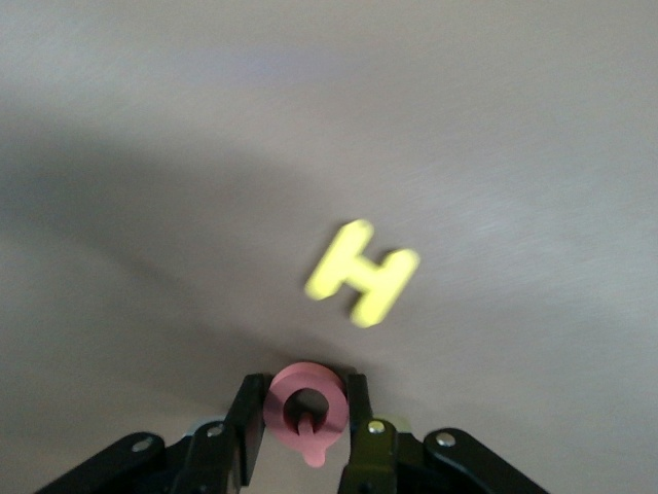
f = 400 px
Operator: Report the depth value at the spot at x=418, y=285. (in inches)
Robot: 6.2 inches
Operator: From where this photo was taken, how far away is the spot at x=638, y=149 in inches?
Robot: 6.0 inches
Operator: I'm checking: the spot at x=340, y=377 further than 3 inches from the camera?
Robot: yes
